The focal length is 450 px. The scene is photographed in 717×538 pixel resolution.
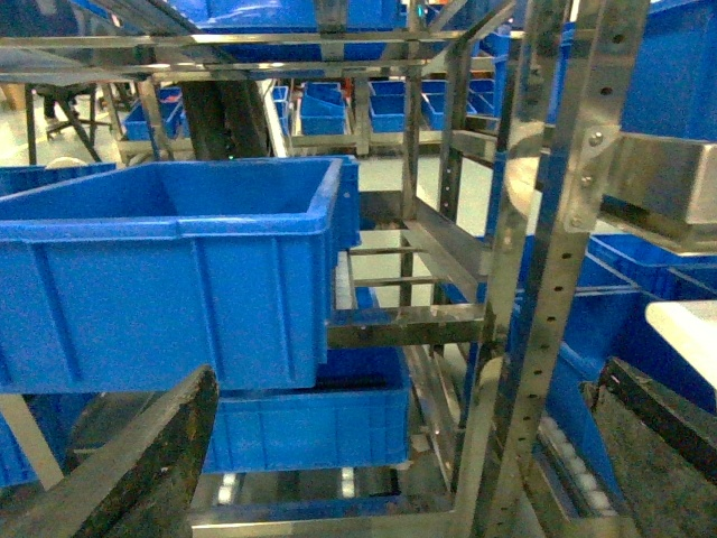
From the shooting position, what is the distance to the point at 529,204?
0.522m

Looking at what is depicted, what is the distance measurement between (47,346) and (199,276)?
168 millimetres

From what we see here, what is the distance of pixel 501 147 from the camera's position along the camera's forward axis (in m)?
0.514

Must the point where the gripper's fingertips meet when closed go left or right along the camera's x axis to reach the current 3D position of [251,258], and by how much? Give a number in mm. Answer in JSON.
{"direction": "left", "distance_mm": 107}

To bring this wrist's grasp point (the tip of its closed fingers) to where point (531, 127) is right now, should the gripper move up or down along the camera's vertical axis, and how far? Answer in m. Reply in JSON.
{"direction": "up", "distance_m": 0.186}

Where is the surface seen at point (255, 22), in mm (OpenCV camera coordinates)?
(-191, -438, 761)

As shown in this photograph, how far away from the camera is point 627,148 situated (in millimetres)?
494

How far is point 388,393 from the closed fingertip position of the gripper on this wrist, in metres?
0.748

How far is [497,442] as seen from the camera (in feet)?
2.652

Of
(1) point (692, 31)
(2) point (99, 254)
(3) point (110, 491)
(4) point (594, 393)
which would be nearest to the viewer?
(3) point (110, 491)

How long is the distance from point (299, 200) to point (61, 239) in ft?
1.636

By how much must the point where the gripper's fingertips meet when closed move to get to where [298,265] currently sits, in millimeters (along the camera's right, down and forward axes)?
(-69, -37, 287)

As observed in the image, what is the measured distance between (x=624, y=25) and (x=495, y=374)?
448 mm

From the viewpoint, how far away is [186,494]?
0.282 feet

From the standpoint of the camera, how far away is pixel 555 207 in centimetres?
56.1

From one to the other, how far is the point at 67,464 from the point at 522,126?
3.396 ft

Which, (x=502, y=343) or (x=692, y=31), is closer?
(x=692, y=31)

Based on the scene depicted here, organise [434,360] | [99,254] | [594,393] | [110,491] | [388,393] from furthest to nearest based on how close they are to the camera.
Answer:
[434,360]
[388,393]
[99,254]
[594,393]
[110,491]

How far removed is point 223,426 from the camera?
83.5cm

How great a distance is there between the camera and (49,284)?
384mm

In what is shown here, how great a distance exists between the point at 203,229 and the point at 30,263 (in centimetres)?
15.2

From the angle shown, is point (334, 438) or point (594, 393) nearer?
point (594, 393)

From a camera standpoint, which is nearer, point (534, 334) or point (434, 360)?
point (534, 334)

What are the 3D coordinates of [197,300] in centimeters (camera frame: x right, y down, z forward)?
(-14.9, 1.7, 39.4)

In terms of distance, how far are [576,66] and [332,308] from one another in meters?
0.410

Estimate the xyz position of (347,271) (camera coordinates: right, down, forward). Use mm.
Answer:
(-37, -17, 779)

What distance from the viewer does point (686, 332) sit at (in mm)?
460
